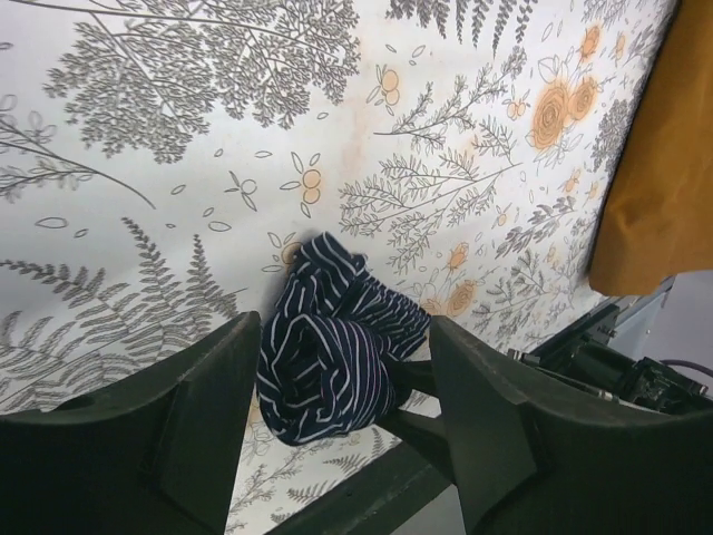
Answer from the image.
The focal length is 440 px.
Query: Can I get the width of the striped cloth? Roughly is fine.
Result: About 68 mm across.
